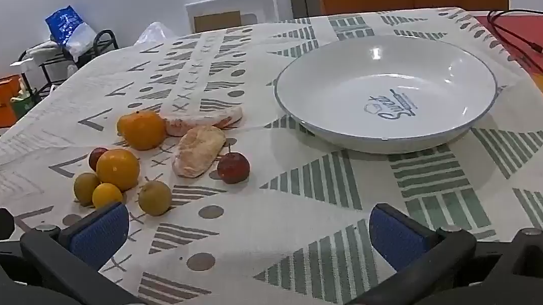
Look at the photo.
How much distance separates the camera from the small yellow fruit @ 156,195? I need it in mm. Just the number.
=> 275
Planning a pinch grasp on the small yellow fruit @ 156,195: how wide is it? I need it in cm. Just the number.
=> 2.6
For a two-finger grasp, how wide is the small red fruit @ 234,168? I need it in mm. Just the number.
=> 26
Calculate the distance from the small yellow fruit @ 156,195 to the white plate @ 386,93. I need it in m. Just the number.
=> 0.243
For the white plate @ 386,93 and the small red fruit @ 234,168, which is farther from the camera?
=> white plate
